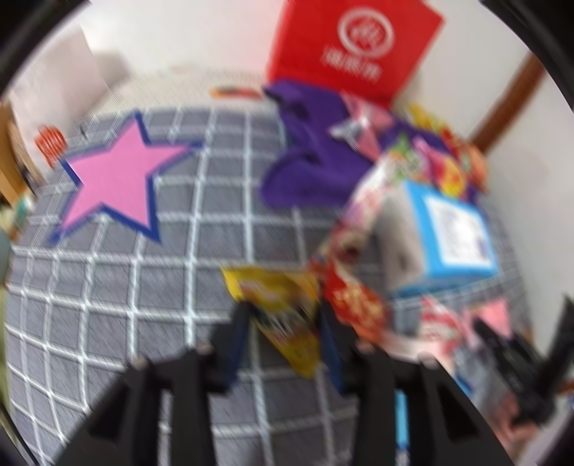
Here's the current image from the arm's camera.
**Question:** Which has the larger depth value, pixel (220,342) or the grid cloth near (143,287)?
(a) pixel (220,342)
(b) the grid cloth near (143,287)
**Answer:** b

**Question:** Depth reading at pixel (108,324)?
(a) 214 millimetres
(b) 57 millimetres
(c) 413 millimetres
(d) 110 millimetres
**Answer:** d

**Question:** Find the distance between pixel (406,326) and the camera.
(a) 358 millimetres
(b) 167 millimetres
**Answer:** b

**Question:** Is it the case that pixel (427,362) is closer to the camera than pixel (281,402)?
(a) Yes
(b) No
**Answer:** a

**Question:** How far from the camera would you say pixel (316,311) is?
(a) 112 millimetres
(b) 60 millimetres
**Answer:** a

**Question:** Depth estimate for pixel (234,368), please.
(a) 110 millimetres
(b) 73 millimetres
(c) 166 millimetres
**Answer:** b

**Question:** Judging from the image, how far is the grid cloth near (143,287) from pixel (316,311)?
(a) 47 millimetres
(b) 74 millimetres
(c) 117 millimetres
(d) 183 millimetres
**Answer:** c

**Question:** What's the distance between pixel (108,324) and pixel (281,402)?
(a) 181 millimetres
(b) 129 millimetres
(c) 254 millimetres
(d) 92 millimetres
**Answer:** b

